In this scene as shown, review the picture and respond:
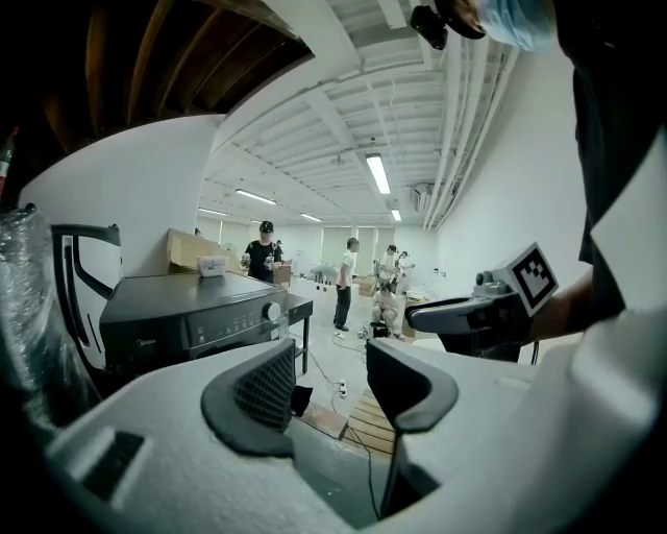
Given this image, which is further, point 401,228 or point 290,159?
point 401,228

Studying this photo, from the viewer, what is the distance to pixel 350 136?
181.0 centimetres

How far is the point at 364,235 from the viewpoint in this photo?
17.382ft

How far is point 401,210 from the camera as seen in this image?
457.0cm

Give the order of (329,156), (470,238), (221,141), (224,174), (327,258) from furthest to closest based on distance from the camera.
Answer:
(327,258)
(224,174)
(329,156)
(470,238)
(221,141)

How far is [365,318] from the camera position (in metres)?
3.311

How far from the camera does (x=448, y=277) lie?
9.822 ft

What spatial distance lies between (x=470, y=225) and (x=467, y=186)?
74.8 centimetres

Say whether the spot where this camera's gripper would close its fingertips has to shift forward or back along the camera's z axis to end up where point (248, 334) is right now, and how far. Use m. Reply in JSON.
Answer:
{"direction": "forward", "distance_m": 0.341}

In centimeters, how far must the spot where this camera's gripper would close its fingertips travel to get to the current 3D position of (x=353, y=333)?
279.3

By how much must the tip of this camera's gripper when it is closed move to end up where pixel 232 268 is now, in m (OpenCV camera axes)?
(-0.816, -0.008, 1.018)

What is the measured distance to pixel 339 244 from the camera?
5.255m

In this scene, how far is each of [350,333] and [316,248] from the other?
3434 mm

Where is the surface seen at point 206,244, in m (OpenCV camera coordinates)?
(-1.090, -0.156, 1.127)

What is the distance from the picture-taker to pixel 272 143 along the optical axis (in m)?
2.097

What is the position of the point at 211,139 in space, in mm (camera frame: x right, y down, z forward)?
(-1435, -1438, 1262)

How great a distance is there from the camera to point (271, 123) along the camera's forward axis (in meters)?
1.634

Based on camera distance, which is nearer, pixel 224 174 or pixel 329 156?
pixel 329 156

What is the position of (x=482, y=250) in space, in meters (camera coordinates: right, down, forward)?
(1.890, -0.154, 1.588)

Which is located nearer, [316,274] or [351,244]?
[351,244]

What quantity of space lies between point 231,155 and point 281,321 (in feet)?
9.736

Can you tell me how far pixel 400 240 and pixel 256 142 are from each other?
15.347 ft

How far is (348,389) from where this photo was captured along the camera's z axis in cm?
134.0

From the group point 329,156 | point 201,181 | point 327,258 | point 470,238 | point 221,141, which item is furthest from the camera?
point 327,258

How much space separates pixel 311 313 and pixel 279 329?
915mm

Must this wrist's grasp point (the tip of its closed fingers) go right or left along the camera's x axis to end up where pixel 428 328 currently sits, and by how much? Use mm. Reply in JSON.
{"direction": "right", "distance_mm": 103}

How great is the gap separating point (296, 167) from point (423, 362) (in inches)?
141.17
